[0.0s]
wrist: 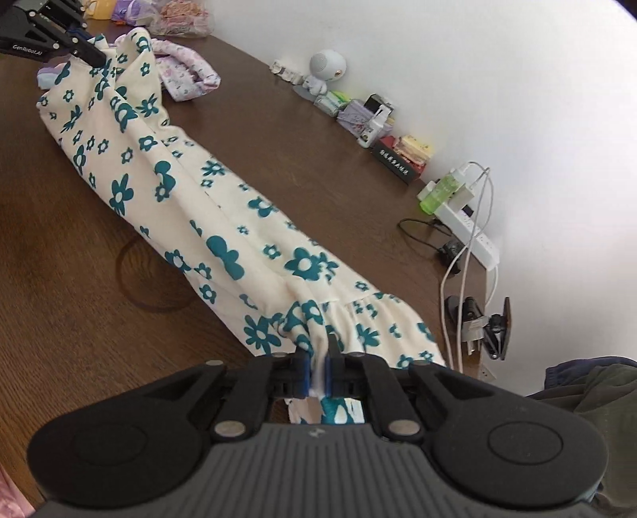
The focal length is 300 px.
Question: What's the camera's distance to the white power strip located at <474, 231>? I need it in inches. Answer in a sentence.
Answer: I'd estimate 21.2 inches.

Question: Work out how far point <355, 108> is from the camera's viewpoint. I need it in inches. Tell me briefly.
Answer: Around 22.3 inches.

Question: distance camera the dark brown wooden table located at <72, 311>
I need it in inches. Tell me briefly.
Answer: About 6.3 inches from the camera.

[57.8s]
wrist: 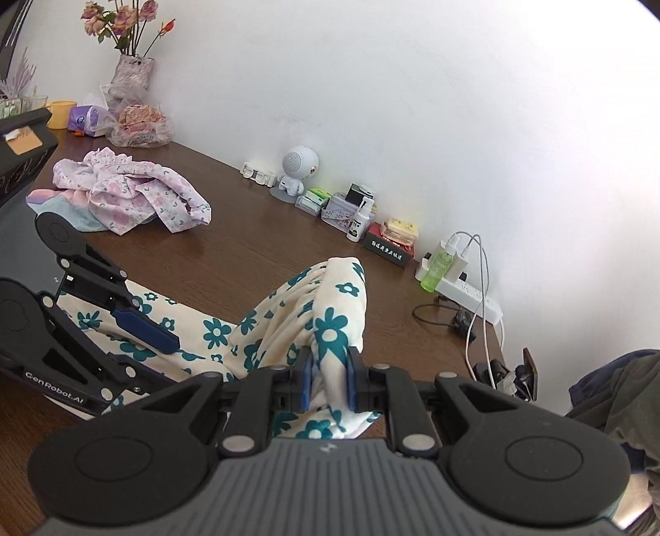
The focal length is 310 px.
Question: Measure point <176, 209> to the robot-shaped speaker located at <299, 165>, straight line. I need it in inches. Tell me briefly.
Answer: Straight line: 13.4 inches.

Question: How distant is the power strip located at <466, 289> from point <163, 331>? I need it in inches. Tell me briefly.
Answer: Best guess: 23.6 inches.

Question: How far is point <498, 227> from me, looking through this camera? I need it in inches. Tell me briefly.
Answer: Somewhere near 25.3 inches.

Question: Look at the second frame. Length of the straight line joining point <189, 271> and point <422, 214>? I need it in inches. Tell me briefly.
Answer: Best guess: 21.1 inches.

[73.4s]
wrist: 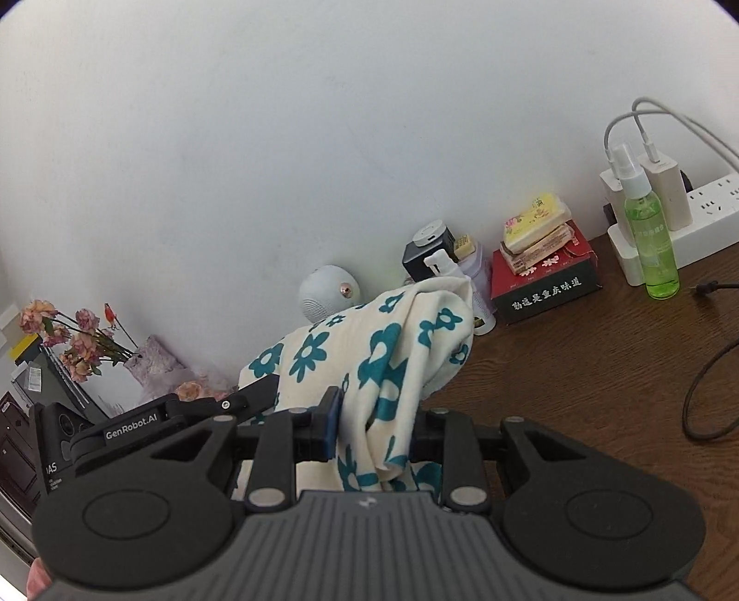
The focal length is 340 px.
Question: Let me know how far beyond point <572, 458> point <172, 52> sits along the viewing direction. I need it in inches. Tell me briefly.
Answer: Just about 10.7 inches.

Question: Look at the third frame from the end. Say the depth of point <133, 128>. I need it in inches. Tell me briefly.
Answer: 6.0 inches, roughly.

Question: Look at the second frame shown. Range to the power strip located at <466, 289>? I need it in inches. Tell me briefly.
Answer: 24.7 inches or so.

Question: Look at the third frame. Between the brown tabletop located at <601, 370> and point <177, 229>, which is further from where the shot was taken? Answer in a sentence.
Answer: Point <177, 229> is the farther one.

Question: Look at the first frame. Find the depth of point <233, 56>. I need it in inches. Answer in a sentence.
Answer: The camera is 23.6 inches from point <233, 56>.

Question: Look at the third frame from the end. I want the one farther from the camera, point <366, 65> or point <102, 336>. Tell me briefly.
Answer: Point <366, 65>.

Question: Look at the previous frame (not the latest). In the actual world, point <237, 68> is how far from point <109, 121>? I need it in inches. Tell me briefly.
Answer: Approximately 14.4 inches.

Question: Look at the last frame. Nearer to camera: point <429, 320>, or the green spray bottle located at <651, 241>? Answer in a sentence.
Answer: That's point <429, 320>.

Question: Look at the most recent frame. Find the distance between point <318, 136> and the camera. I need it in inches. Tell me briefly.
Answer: Approximately 14.9 inches.

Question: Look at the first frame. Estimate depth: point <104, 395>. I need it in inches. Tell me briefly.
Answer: Around 5.7 inches.

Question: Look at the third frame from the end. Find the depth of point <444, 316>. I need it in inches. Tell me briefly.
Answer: Somewhere near 14.6 inches.

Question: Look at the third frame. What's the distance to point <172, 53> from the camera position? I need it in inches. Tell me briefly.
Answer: Approximately 13.3 inches.

